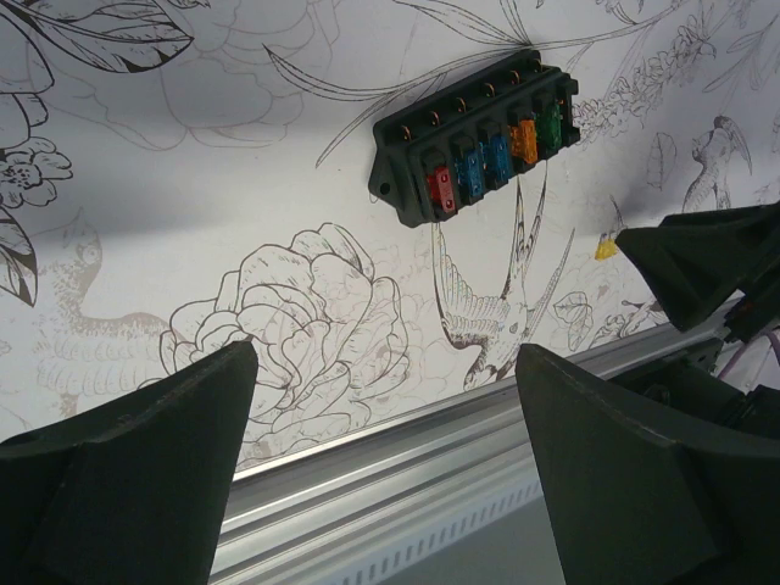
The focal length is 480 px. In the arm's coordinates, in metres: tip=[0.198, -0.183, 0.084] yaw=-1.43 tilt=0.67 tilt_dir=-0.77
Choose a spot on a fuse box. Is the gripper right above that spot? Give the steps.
Fuse box: pixel (482, 143)
Spot straight below the gripper: (279, 262)
Gap right in the image: about 0.086 m
Gap up in the image: about 0.046 m
Image right, in the arm's axes = (cos(yaw), sin(yaw)) = (cos(-1.43), sin(-1.43)) = (0.140, -0.990)
Image up, in the arm's axes = (-sin(yaw), cos(yaw)) = (0.990, 0.140)
Move = gap right * image right + gap up * image up = 0.086 * (0.140, -0.990) + 0.046 * (0.990, 0.140) = (0.058, -0.079) m
New position = tip + move = (0.198, -0.183) + (0.058, -0.079) = (0.256, -0.262) m
Distance to move = sqrt(0.058^2 + (-0.079)^2) = 0.098 m
Lined up (within 0.02 m)? 0.098 >= 0.02, so no
